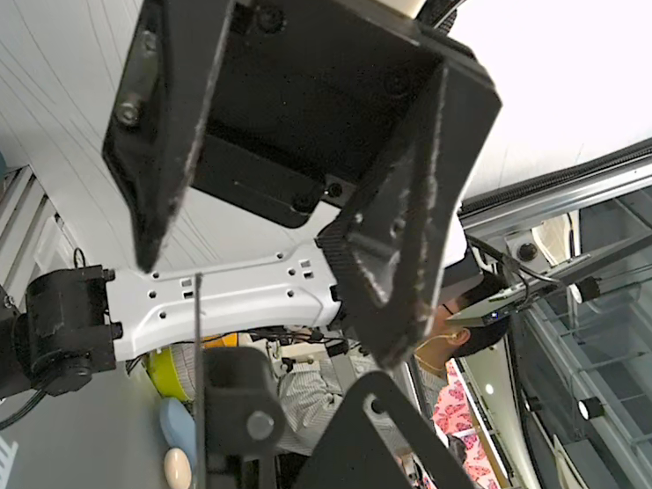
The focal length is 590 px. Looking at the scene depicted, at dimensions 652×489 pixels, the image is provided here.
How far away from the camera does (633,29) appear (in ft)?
2.52

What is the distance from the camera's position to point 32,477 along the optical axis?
0.51m

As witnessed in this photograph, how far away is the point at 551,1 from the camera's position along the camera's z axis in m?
0.73

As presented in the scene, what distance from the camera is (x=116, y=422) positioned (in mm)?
720

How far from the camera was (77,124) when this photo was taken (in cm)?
68.9

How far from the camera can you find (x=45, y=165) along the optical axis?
0.71 m

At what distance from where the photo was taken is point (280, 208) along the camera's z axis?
19.6cm

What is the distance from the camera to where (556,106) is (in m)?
0.80
